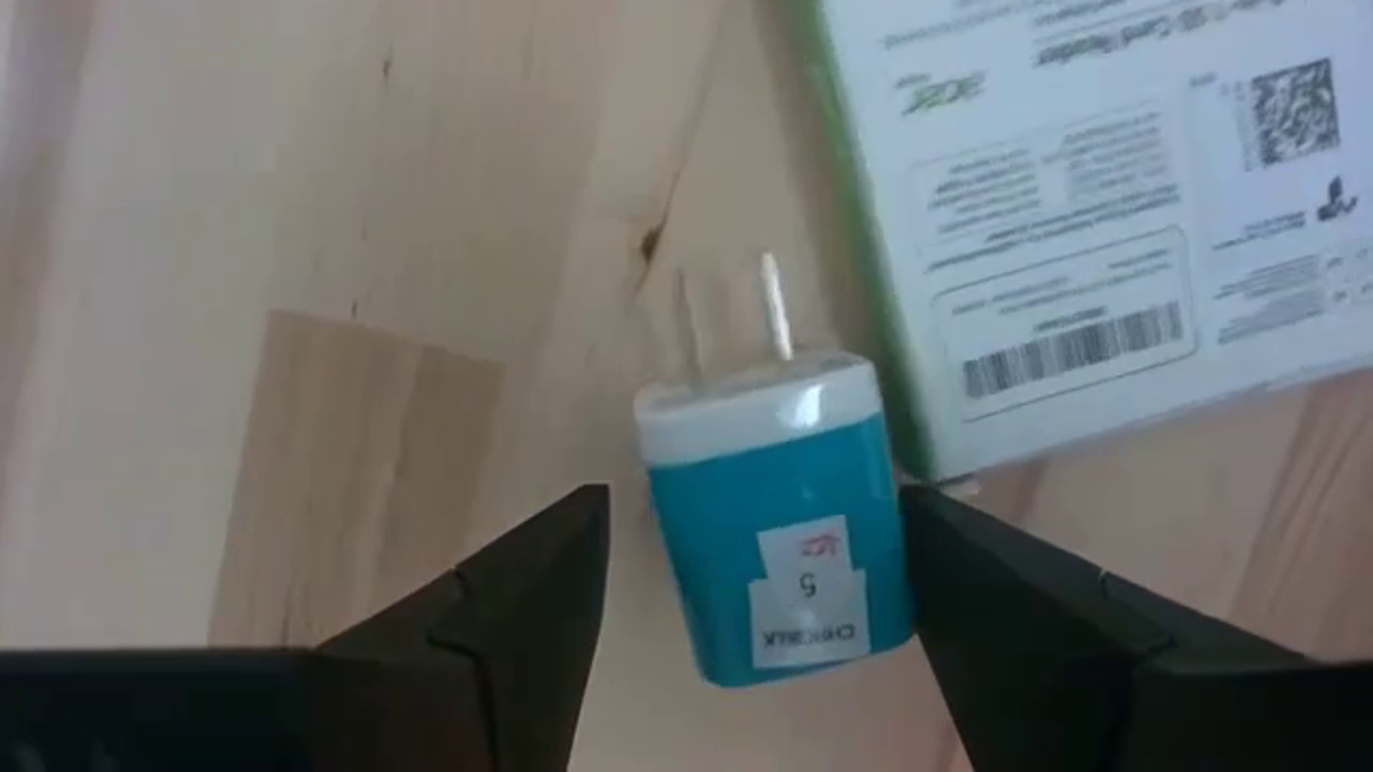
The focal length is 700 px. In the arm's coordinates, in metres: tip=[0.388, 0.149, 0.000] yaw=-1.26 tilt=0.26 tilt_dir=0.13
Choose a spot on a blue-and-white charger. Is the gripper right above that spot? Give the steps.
Blue-and-white charger: pixel (775, 522)
Spot straight below the gripper: (755, 507)
Offset right in the image: about 0.000 m
Offset up in the image: about 0.003 m
Image right, in the arm's axes = (cos(yaw), sin(yaw)) = (cos(-1.26), sin(-1.26)) = (0.306, -0.952)
Image up, in the arm's axes = (-sin(yaw), cos(yaw)) = (0.952, 0.306)
Move = offset right * image right + offset up * image up = 0.000 * (0.306, -0.952) + 0.003 * (0.952, 0.306) = (0.003, 0.001) m
Goal = tip + move = (0.388, 0.149) + (0.003, 0.001) = (0.391, 0.150) m
Distance to move = sqrt(0.003^2 + 0.001^2) = 0.003 m
Lined up (within 0.02 m)? 0.003 < 0.02, so yes
